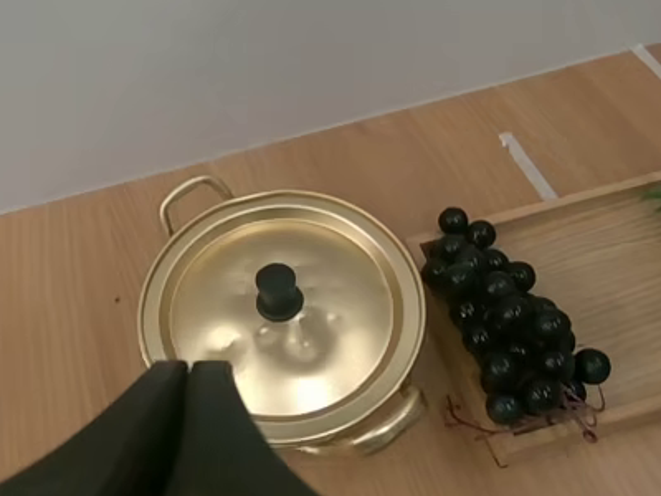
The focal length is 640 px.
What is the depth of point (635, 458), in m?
0.367
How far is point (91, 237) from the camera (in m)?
0.499
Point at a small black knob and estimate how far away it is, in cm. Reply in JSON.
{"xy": [278, 288], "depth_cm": 34.7}
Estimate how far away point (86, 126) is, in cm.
49.8
